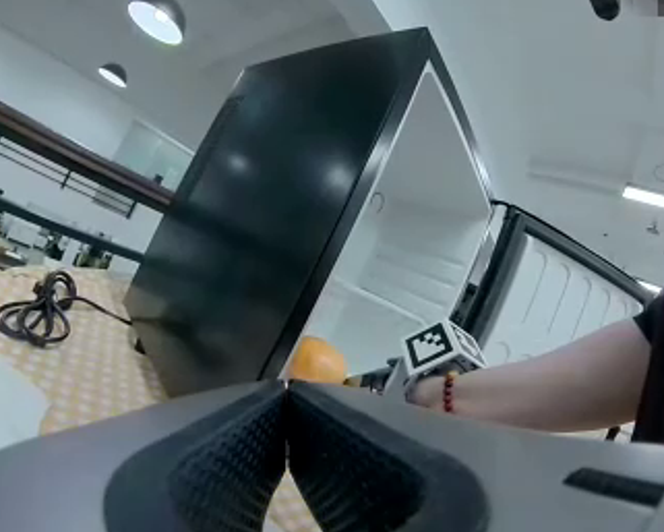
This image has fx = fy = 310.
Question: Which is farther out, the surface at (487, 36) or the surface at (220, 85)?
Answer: The surface at (220, 85) is further.

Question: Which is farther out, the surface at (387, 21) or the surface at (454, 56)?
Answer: The surface at (454, 56) is further.

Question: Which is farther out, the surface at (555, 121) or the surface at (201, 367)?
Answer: The surface at (555, 121) is further.

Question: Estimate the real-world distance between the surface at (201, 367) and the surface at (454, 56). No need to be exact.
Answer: ~2.6 metres

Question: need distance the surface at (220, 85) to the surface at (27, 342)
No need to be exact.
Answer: Around 5.0 metres.

